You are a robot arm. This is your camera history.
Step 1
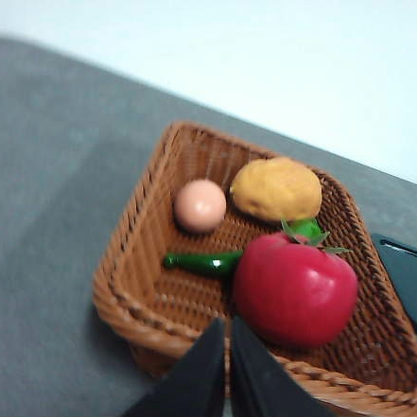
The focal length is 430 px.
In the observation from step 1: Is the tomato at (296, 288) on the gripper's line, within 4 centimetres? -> no
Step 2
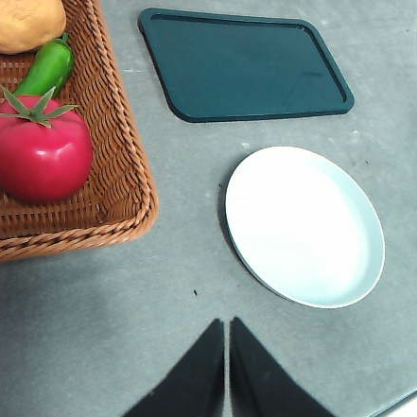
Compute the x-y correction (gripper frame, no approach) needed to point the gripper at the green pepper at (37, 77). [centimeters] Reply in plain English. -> Shift it 16.5 centimetres left and 6.2 centimetres up.
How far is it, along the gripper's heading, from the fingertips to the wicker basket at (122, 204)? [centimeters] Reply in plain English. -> Looks like 23.2 centimetres.
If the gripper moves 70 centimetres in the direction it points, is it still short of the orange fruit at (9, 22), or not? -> no
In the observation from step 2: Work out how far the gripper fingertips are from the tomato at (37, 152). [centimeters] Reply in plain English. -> It measures 23.2 centimetres.
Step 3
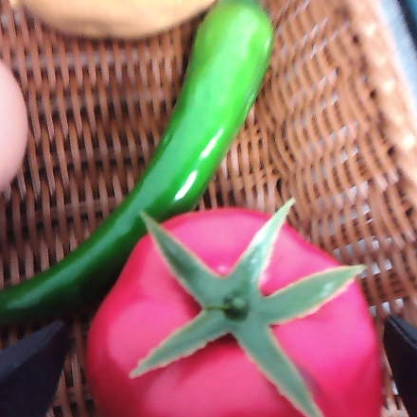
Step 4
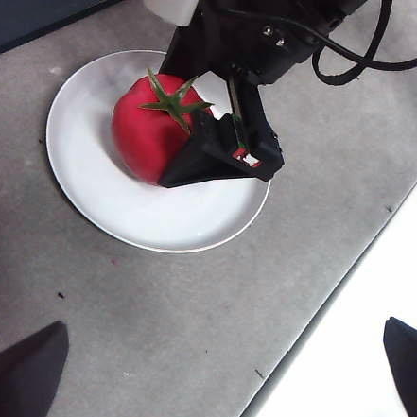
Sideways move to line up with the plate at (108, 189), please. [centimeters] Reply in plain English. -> 9.5 centimetres left, more or less.
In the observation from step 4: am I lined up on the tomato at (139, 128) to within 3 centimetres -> no
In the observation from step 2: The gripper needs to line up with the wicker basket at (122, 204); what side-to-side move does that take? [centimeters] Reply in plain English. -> Estimate: 8.8 centimetres left.
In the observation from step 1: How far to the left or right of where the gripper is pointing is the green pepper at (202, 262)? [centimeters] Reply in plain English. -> My estimate is 1.9 centimetres left.
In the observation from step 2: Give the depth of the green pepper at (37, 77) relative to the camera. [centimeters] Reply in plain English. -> It's 37.3 centimetres away.
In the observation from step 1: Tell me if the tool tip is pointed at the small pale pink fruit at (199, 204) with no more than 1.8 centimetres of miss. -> no
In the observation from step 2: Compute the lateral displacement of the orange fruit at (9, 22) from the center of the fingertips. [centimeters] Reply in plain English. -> Around 18.4 centimetres left.
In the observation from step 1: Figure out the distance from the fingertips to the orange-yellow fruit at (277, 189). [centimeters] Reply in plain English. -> Approximately 27.2 centimetres.
